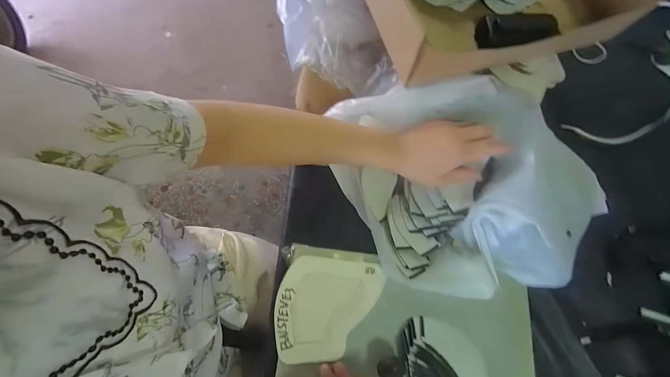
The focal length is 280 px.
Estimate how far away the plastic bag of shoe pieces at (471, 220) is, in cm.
34.9
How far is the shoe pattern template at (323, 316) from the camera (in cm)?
33.6
